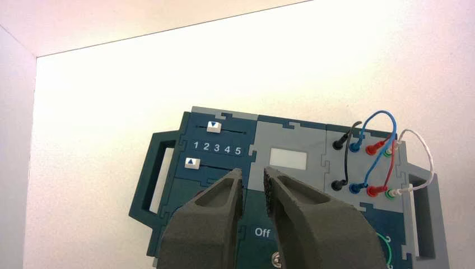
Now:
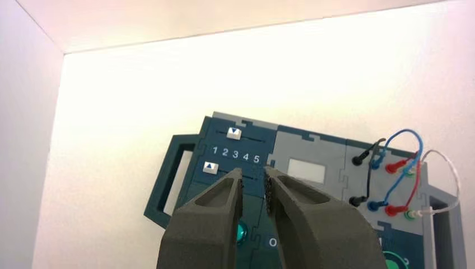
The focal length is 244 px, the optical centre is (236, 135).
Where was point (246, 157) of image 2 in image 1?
[227, 150]
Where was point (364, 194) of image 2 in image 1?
[345, 177]
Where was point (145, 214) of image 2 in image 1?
[130, 214]
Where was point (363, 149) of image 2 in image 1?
[342, 133]
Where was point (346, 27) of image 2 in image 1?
[323, 11]
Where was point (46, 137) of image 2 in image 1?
[25, 145]
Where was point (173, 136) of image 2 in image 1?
[154, 134]
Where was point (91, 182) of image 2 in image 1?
[75, 187]
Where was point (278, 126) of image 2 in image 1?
[258, 116]
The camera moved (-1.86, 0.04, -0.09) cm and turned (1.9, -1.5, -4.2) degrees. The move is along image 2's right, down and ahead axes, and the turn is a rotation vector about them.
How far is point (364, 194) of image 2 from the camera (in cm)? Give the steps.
Same point in image 1: (345, 177)
Lens distortion: small
With the camera's turn undone = (345, 177) rotated by (-1.9, 1.5, 4.2) degrees = (350, 194)
Disparity in x = 350 - 364 = -14 px
Pixels from centre = 350 - 236 = 114 px
Depth = (focal length * move right - pixels from centre * move ahead) / disparity = (244 * (-1.86) - 114 * (-0.09)) / (-14) = (-453.84 - (-10.26)) / (-14) = -443.58 / (-14) = 31.7 cm
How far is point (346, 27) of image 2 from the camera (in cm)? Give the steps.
Same point in image 1: (323, 11)
Lens distortion: small
With the camera's turn undone = (323, 11) rotated by (-1.9, 1.5, 4.2) degrees = (337, 27)
Disparity in x = 337 - 346 = -9 px, too small to triangulate
Depth ≈ 54.1 cm
